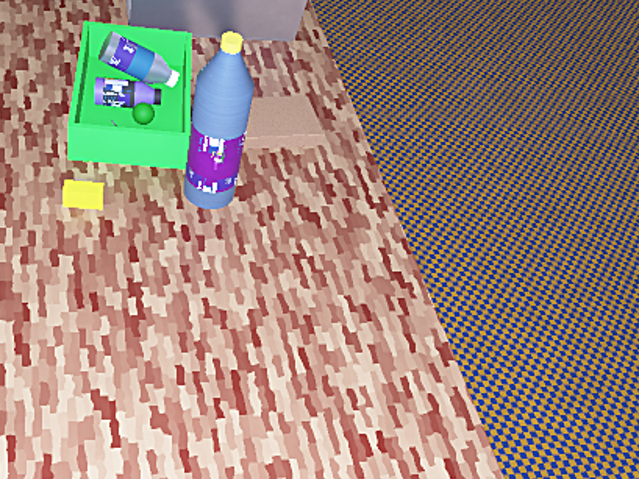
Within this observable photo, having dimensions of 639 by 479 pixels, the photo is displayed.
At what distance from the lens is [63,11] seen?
66.84 inches

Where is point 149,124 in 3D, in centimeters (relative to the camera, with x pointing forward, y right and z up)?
(151.9, -30.8, 20.9)

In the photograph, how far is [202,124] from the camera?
50.69 inches

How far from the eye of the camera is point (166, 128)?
1.520m

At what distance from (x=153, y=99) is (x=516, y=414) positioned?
1.198 metres

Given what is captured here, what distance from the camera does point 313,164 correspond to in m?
1.540

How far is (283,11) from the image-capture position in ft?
5.579

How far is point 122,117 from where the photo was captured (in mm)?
1516

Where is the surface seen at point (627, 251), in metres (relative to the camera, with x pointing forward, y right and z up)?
(2.602, 0.933, -0.038)

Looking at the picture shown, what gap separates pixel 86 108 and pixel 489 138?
1.663 meters

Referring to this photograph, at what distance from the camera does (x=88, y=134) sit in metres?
1.385

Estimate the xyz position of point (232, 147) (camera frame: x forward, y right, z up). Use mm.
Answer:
(1321, -137, 144)

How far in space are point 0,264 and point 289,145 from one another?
56.3cm

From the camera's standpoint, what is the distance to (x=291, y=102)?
160.3cm

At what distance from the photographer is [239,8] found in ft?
5.490
